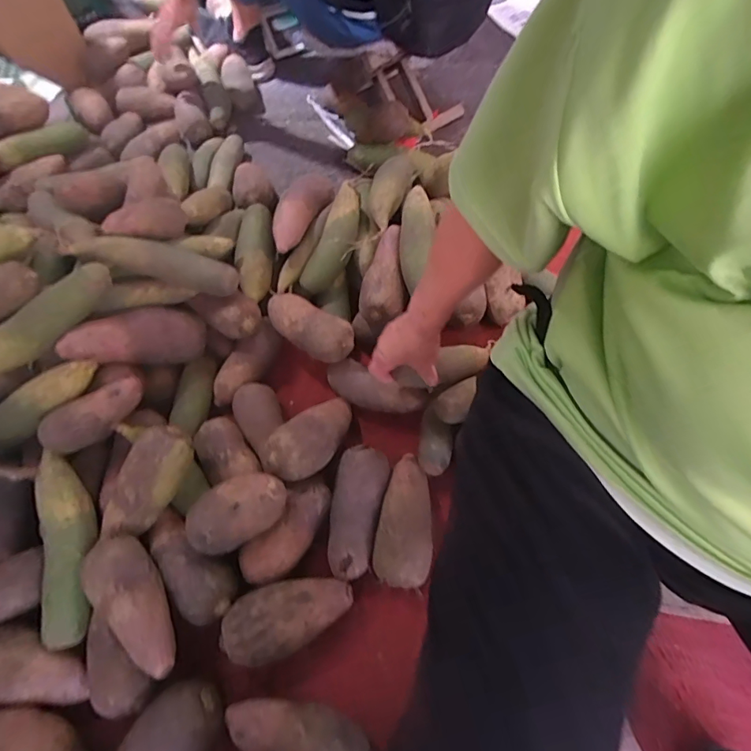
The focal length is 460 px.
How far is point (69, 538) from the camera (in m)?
0.539
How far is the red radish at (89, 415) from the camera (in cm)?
60.4
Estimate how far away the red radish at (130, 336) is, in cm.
66.4
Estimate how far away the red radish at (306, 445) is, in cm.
63.8
